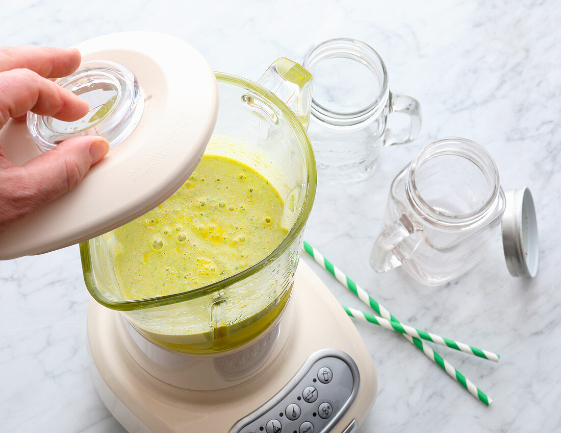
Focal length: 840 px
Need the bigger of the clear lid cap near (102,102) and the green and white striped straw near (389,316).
the green and white striped straw
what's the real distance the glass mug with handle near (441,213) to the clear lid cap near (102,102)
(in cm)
~27.1 cm
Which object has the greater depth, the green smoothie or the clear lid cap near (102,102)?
the green smoothie
